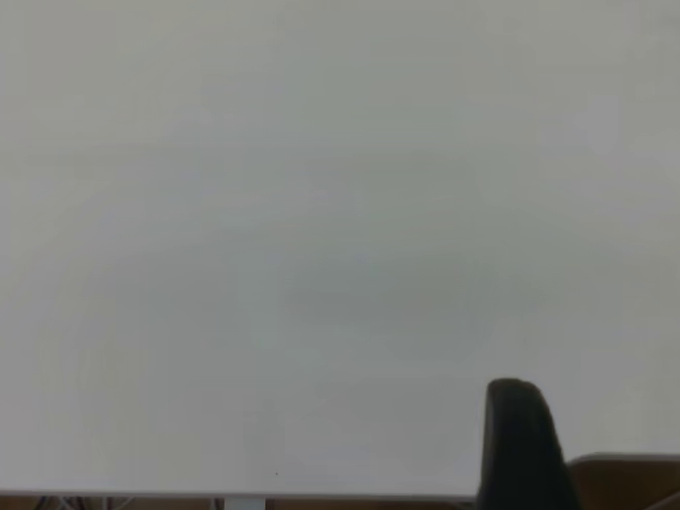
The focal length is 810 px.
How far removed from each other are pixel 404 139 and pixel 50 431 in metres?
0.284

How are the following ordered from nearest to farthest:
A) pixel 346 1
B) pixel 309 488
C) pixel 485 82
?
pixel 309 488 → pixel 485 82 → pixel 346 1

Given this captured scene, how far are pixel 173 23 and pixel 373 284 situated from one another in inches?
10.06

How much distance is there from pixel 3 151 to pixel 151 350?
18.3 cm

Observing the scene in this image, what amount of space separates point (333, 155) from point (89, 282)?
0.175 metres

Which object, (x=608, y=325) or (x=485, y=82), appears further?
(x=485, y=82)

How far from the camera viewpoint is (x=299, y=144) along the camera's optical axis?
54.8 cm

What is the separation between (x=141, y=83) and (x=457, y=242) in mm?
250

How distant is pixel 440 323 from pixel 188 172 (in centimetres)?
19.6

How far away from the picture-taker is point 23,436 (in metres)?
0.473

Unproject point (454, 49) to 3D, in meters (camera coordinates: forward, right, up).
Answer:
(0.577, 0.082, 0.147)

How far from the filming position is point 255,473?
0.455m

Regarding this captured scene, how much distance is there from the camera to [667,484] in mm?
1253

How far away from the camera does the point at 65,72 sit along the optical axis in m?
0.584

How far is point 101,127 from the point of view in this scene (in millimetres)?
562

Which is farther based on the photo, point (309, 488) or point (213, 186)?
point (213, 186)

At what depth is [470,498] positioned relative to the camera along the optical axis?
0.443m

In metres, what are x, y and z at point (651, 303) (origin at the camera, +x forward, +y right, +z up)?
(0.485, 0.189, -0.029)

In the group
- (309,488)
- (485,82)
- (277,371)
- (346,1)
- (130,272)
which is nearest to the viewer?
(309,488)

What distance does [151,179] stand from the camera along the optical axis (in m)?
0.542

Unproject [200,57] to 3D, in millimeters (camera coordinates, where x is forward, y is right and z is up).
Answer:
(584, -99, 141)

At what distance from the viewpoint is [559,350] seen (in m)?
0.475

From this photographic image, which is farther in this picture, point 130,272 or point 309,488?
point 130,272
